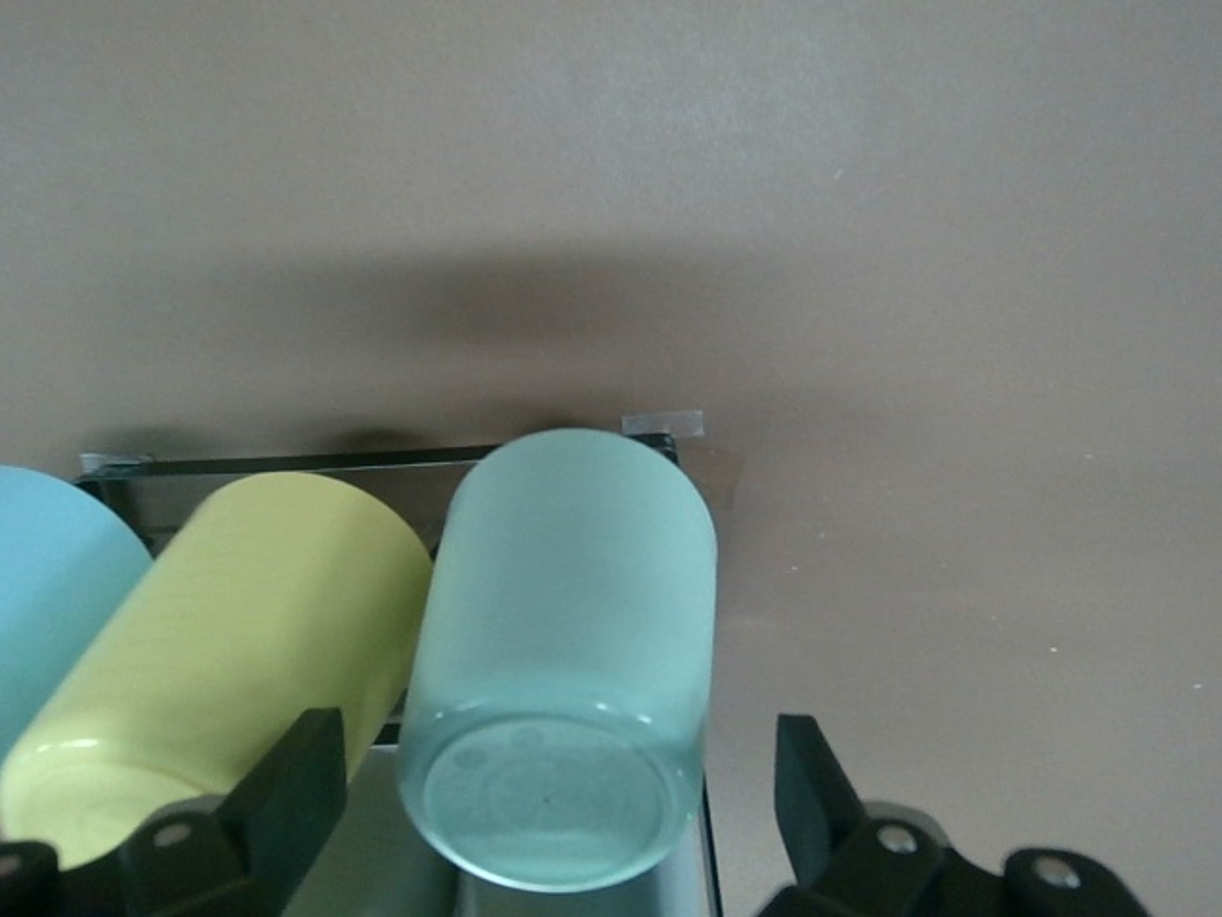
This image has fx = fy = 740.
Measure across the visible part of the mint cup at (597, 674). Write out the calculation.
True size ≈ 6.0 cm
Opposite edges: (414, 670), (711, 678)
Size in pixels = √((711 - 414)² + (678 - 670)²) = 297 px
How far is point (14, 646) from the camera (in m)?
0.167
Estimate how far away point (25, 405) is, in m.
0.276
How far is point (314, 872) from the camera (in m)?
0.190
